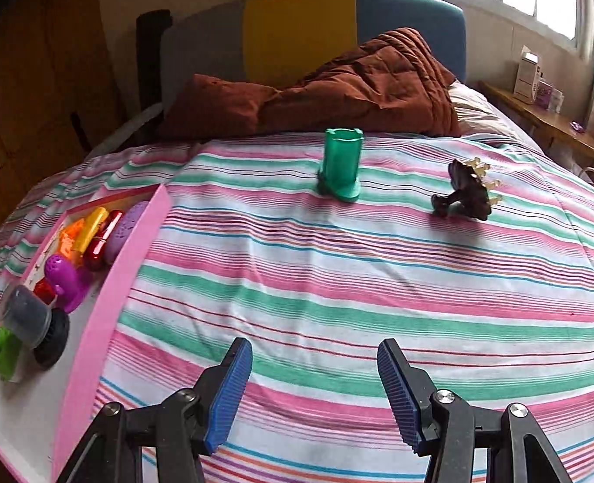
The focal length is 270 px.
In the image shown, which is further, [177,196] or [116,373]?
[177,196]

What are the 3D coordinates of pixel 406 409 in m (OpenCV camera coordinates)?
(0.034, 0.052, 0.067)

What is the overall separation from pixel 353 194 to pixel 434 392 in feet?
0.687

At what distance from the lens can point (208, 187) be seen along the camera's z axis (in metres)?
0.282

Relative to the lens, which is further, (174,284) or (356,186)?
(356,186)

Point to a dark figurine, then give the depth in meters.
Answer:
(466,189), 0.207 meters

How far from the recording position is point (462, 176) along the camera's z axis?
205 mm

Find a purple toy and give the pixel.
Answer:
(65, 278)

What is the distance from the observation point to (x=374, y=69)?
1.284 ft

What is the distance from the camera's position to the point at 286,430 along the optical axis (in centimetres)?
11.6

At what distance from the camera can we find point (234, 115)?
1.162 ft

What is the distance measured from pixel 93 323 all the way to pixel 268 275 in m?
0.136

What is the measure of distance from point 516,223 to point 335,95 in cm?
28.5

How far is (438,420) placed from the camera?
58 mm

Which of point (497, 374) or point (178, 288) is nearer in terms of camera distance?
point (497, 374)

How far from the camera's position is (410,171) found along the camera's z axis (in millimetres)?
287

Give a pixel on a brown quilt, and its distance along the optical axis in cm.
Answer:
[338,89], 34.1 cm

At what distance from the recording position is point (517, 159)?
0.316 meters

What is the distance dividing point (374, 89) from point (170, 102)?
2.950 feet

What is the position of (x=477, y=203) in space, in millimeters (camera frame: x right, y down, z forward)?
(164, -40, 204)

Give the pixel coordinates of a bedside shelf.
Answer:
(550,116)

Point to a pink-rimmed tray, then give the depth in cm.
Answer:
[111,311], 16.1 cm

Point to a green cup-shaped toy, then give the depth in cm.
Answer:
(341,164), 24.9 cm
